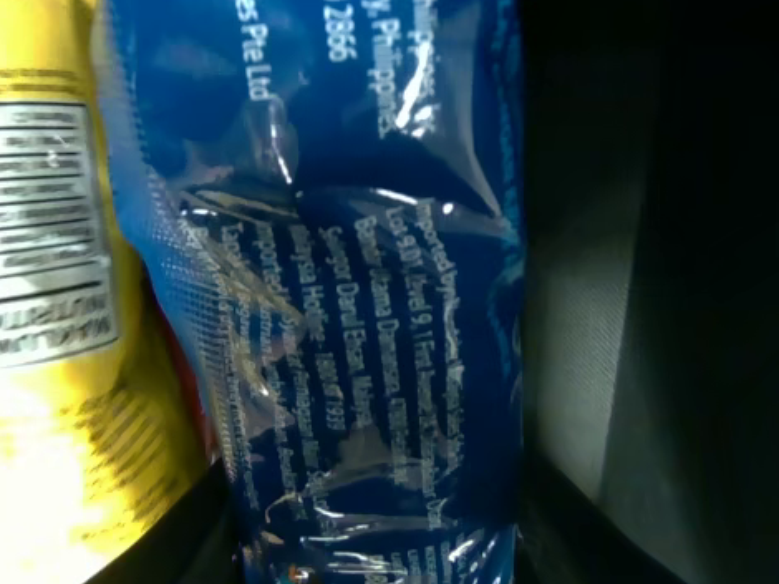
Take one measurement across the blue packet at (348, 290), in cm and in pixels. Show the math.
Real span ≈ 4.8 cm
Edge pixels: (158, 290), (521, 290)
Span in pixels = 521 − 158 = 363 px
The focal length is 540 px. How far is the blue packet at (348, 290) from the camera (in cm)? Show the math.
Distance from the camera = focal length × real span / span in pixels = 540 × 4.8 / 363 = 7.1 cm
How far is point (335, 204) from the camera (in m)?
0.065
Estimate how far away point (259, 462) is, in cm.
7.1
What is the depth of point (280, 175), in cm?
6.4
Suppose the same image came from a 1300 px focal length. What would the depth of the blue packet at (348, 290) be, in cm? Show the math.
Distance from the camera = focal length × real span / span in pixels = 1300 × 4.8 / 363 = 17.2 cm
